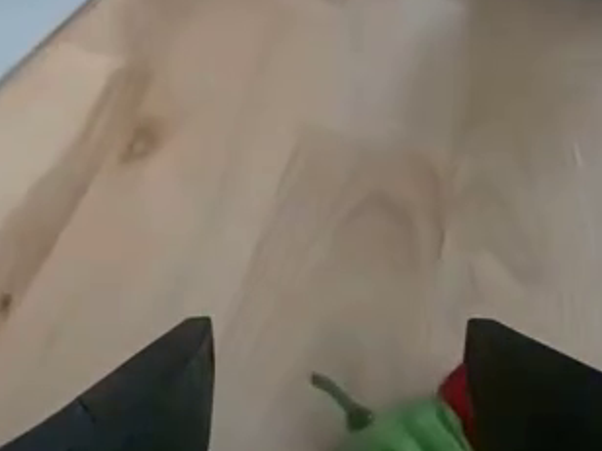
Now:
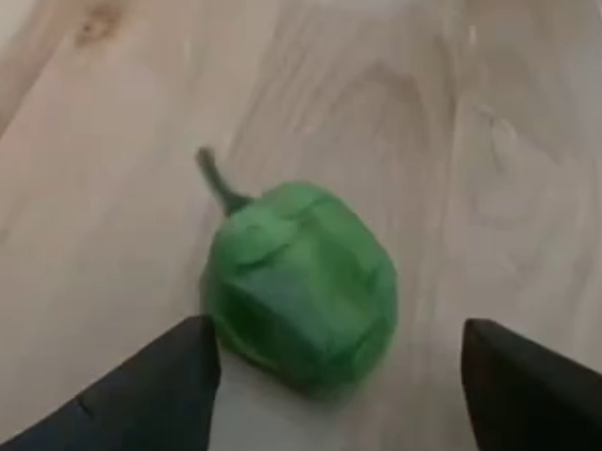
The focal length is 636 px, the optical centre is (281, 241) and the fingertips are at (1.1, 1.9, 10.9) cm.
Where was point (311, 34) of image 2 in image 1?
[322, 161]
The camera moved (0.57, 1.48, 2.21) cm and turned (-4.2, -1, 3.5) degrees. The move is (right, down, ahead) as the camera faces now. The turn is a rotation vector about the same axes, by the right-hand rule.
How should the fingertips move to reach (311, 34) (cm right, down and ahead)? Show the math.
In image 1: (322, 161)
Lens distortion: small
Corrected for the turn = (322, 161) rotated by (4.2, 1, -3.5) degrees = (327, 110)
Parallax in y = 110 − 34 = 76 px
Pixels from centre = 110 − 241 = -131 px
Depth = (focal length × move down − pixels from centre × move ahead) / parallax = (636 × 1.48 − (-131) × 2.21) / 76 = (941.28 − (-289.51)) / 76 = 1230.79 / 76 = 16.2 cm
Right of the camera = (x − centre x) × depth / focal length = (311 − 281) × 16.2 / 636 = 0.8 cm
Down from the camera = (y − centre y) × depth / focal length = (34 − 241) × 16.2 / 636 = -5.3 cm
Offset = (right, down, depth) − fingertips = (0.8, -5.3, 16.2) − (1.1, 1.9, 10.9) = (-0.3, -7.2, 5.3) cm
If I closed now, would that point be between the fingertips? no
